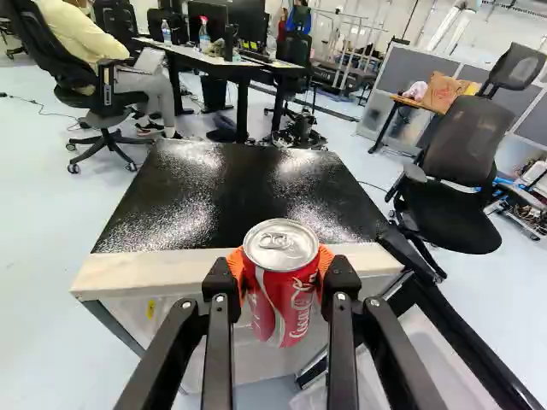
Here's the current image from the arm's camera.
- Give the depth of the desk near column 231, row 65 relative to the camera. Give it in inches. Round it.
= 60
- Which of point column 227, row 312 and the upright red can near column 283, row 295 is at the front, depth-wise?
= point column 227, row 312
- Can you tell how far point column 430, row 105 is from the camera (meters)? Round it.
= 2.26
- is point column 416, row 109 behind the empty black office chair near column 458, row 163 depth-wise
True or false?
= True.
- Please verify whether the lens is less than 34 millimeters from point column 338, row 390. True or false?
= False.
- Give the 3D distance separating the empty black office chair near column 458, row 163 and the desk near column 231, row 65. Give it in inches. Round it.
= 66
